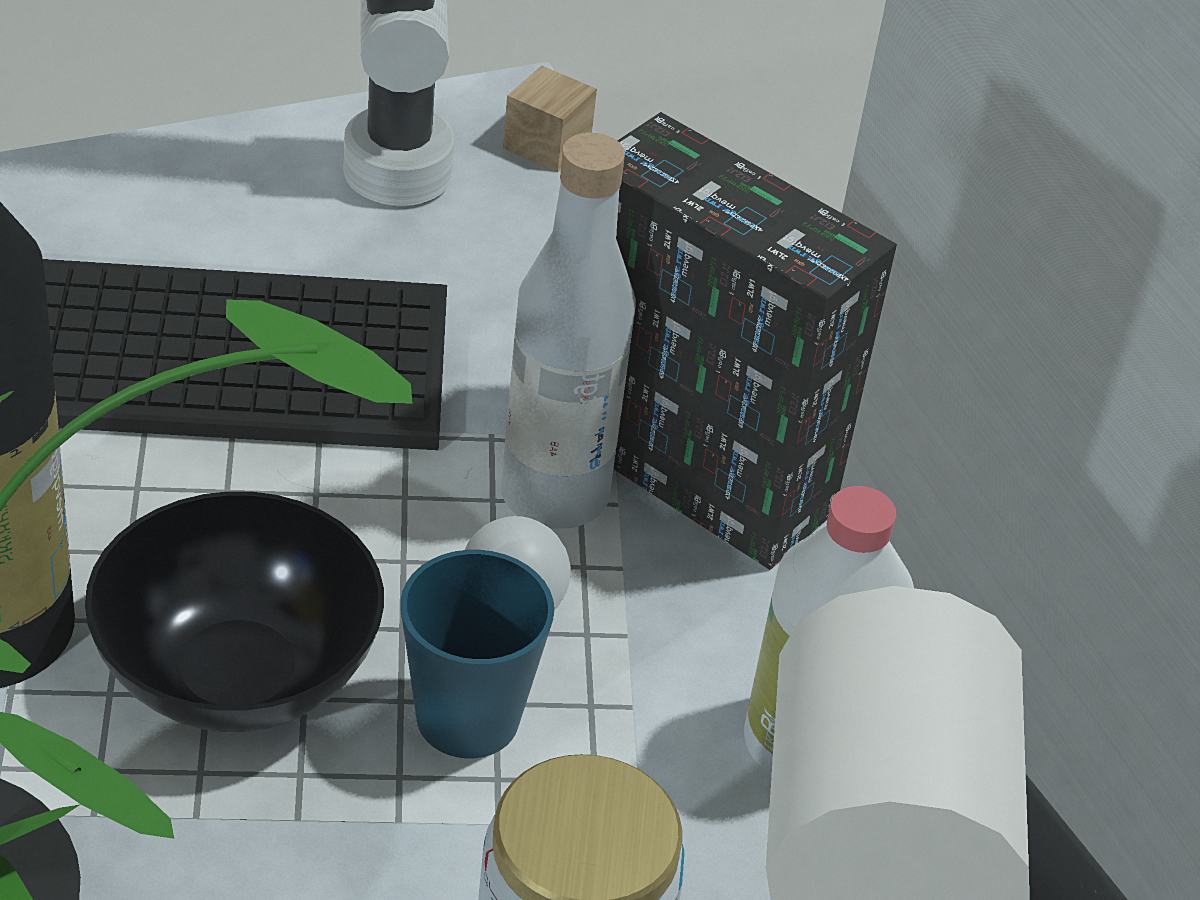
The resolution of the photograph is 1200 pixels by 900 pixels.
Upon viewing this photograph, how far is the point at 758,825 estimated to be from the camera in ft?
3.79

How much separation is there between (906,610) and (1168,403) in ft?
2.25

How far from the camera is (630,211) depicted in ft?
3.95

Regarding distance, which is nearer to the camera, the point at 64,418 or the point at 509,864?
the point at 509,864

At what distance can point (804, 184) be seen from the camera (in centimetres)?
258.4

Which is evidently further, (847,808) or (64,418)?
(64,418)

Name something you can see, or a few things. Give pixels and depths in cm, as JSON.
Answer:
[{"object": "block", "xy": [547, 116], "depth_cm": 148.8}, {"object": "box", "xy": [741, 338], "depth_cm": 119.8}]

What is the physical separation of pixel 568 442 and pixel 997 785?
0.48 m

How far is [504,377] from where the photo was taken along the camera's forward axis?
1.37 m

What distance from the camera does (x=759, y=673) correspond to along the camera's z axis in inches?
45.49

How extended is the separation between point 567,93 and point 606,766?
0.62 m

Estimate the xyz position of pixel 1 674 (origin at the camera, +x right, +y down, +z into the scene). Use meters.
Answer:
(-0.293, 0.110, 1.164)

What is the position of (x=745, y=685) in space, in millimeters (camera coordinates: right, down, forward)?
(74, 121, 1218)

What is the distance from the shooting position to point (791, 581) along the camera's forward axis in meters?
1.11

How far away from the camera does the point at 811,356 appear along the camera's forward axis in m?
1.17

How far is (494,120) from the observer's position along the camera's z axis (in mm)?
1545

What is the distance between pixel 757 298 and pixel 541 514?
0.19 m

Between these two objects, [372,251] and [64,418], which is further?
[372,251]
